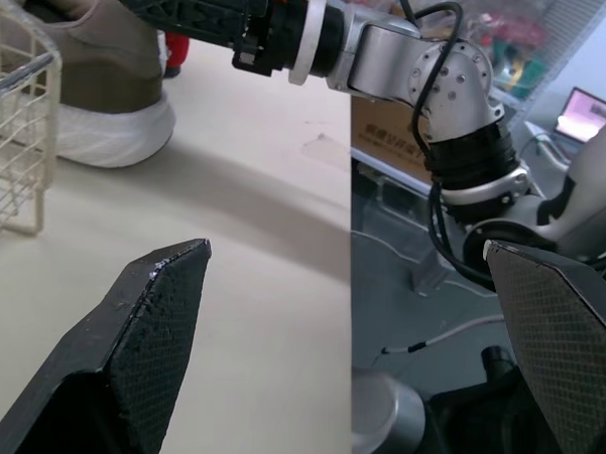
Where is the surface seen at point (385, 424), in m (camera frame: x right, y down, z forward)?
(0.071, 0.170, 0.341)

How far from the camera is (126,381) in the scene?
6.2cm

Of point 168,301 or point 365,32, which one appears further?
point 365,32

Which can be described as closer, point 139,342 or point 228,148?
point 139,342

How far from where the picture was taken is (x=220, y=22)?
0.791 feet

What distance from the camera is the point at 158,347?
0.234 feet

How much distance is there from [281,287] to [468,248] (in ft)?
0.498

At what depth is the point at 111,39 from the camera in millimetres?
238

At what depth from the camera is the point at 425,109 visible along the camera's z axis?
0.949 feet

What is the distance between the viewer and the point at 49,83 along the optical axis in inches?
6.55

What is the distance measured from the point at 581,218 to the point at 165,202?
0.935 feet

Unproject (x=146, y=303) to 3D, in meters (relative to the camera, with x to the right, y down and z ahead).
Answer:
(-0.026, 0.013, 0.068)

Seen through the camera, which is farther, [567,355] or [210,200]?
[210,200]

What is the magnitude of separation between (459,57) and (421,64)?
25mm

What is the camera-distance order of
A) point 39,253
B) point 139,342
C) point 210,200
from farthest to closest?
point 210,200
point 39,253
point 139,342

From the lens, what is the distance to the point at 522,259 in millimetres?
83

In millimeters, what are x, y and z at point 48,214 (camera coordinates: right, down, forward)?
(-148, -7, 233)

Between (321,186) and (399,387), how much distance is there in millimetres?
205

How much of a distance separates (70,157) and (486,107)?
0.288 metres

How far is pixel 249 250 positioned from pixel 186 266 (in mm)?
200

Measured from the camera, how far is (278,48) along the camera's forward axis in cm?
26.1

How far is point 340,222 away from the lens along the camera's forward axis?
355mm

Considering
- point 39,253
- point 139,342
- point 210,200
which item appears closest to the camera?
point 139,342
